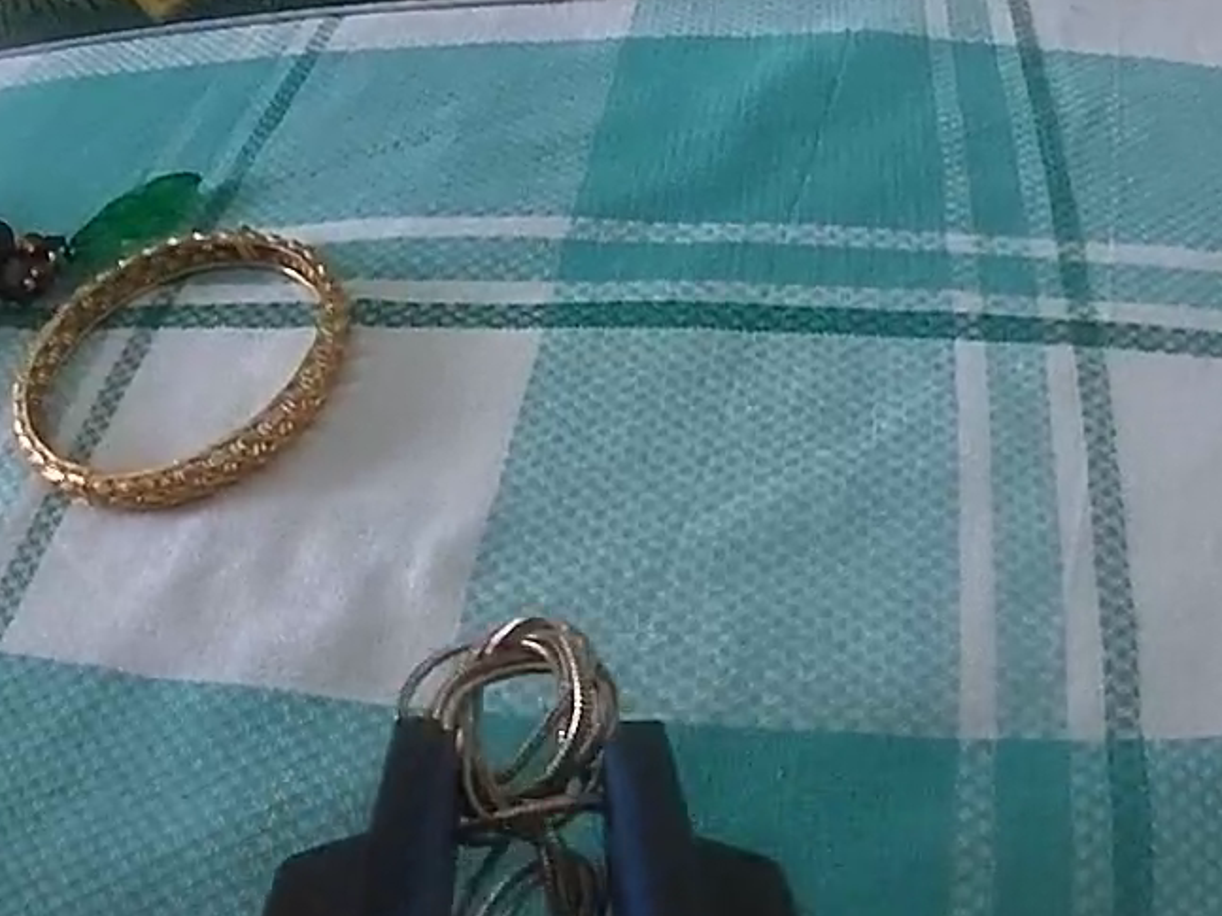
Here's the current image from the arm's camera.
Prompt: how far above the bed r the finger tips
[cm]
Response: 2.3

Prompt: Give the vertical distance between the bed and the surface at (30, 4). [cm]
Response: 1.6

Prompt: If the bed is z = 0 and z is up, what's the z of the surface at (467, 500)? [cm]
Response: 0.0

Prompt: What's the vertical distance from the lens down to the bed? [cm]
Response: 14.5

